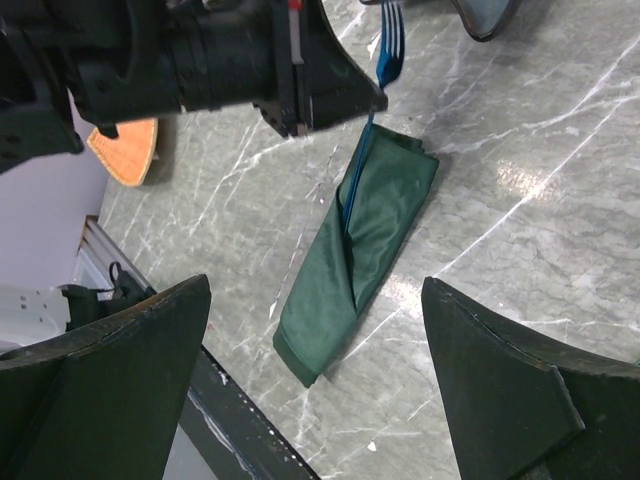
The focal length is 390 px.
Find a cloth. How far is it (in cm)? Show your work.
Pixel: (345, 267)
Endpoints: (296, 376), (407, 136)
Size in pixels = sqrt((407 - 296)^2 + (376 - 136)^2) = 264 px
Real size ≈ 25.2 cm
Distance from the camera = focal length * real size / size in pixels = 390 * 25.2 / 264 = 37.2 cm
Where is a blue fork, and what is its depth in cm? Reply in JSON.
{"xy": [392, 40], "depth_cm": 28.7}
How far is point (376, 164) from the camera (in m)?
0.35
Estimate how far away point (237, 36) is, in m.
0.23
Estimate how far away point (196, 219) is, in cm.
55.8
